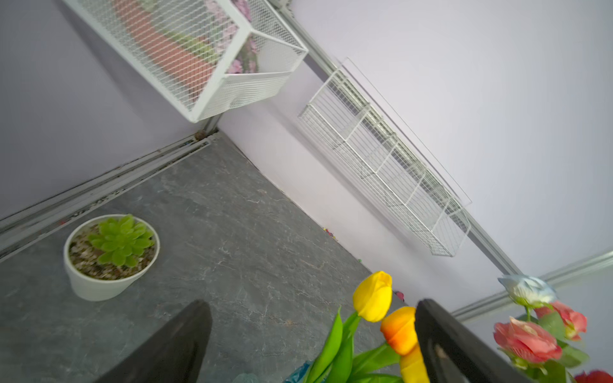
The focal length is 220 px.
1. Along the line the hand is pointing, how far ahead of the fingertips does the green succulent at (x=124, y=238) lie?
148 mm.
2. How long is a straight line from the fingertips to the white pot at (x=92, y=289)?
317 mm.
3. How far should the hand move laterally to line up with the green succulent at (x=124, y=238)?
Left by 227 mm.
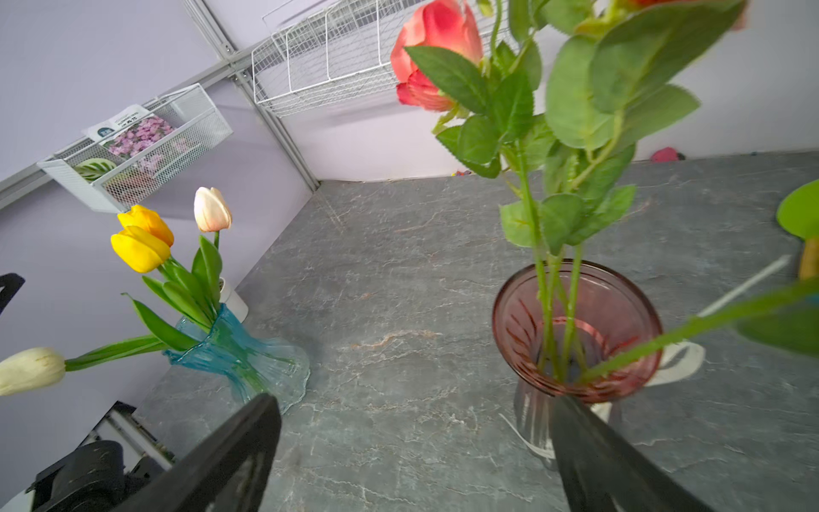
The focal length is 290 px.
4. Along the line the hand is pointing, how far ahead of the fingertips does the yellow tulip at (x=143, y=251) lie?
188 mm.
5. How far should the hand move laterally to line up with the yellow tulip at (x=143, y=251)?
Left by 268 mm.
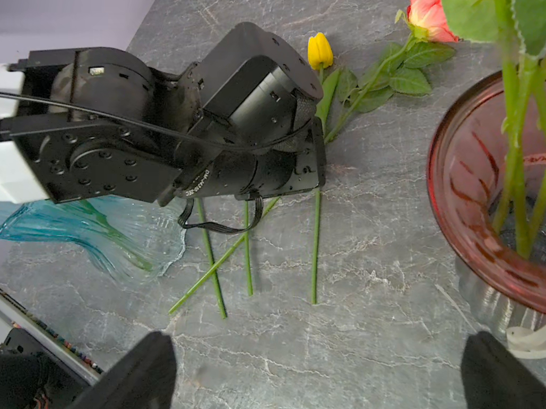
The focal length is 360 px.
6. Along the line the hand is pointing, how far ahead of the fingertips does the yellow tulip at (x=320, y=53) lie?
420 mm.
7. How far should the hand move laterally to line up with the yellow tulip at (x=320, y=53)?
Right by 4 mm.
